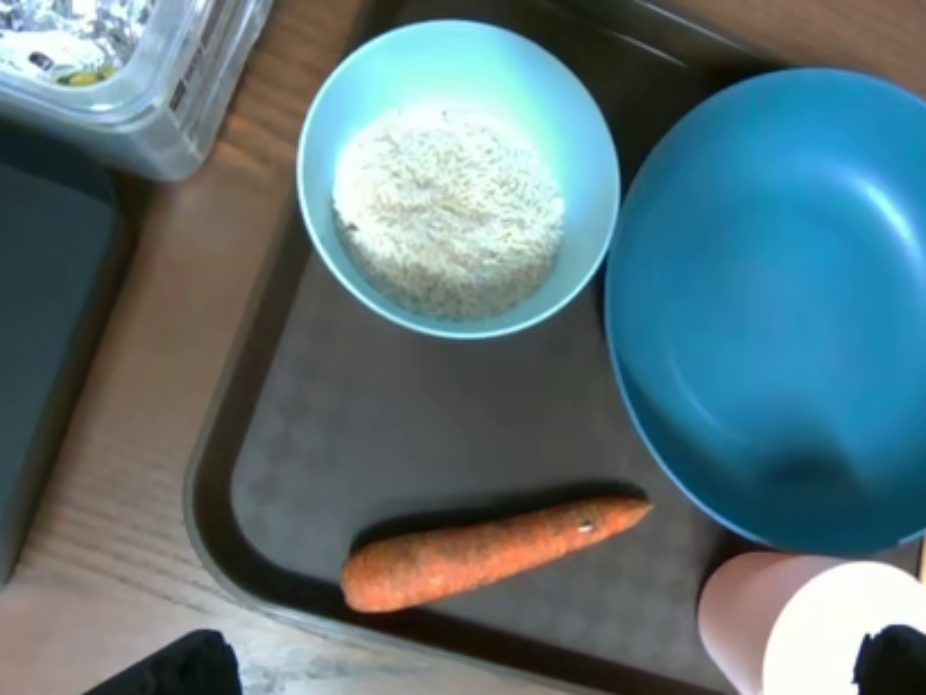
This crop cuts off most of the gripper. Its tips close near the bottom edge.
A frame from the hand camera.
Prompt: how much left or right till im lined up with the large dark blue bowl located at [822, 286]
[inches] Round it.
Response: Best guess: 5 inches right.

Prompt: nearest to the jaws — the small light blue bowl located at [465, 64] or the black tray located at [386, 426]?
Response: I'd say the black tray.

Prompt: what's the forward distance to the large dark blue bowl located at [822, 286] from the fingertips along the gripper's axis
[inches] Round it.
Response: 11 inches more.

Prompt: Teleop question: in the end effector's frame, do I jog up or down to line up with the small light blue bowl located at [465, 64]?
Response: Move the gripper up.

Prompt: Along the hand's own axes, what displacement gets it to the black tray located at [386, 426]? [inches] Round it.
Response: The gripper should go 3 inches left, 3 inches down and 8 inches forward.

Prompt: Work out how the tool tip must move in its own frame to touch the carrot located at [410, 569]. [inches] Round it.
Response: The fingertips will meet the carrot located at [410, 569] after a gripper-frame move of 2 inches left, 4 inches down and 6 inches forward.

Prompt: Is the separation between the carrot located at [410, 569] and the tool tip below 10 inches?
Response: yes

